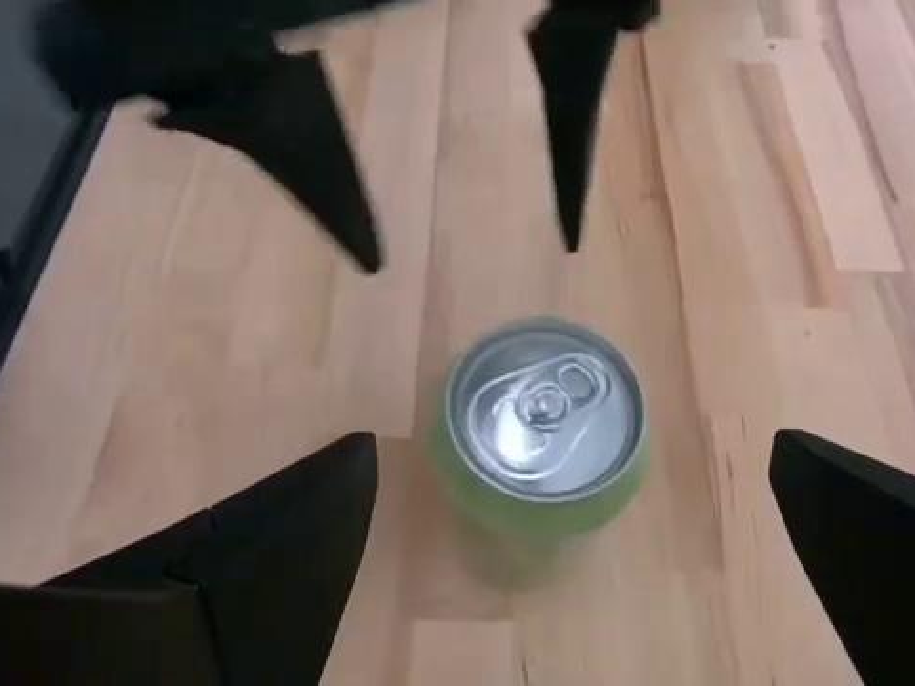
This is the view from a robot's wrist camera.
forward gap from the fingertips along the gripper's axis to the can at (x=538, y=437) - 51 millimeters.
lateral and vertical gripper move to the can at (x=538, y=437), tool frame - Left 7 millimeters; down 25 millimeters.
